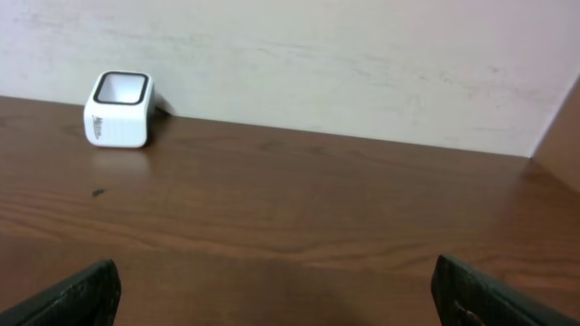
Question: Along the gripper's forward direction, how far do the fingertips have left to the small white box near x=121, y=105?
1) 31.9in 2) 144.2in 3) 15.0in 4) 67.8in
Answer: 3

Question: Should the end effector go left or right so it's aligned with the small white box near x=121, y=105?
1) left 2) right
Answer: 1

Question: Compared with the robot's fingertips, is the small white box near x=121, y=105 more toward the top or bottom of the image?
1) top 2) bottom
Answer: 1

